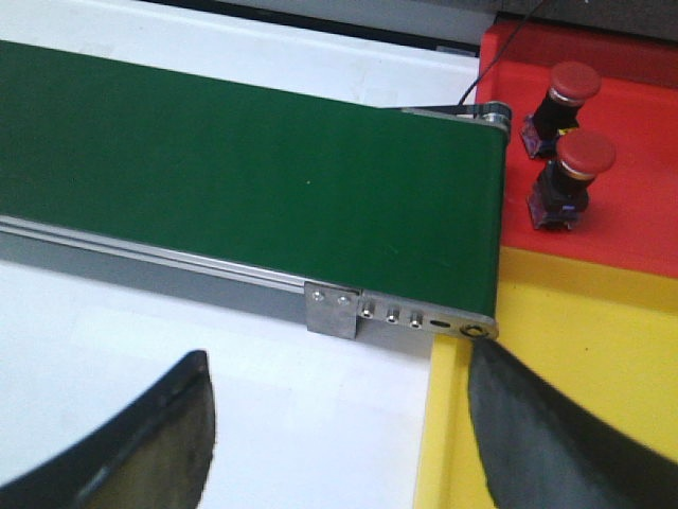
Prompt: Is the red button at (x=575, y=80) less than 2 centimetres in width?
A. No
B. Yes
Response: A.

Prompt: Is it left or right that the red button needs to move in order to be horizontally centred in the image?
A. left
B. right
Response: A.

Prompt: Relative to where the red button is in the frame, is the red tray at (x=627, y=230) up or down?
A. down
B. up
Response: A.

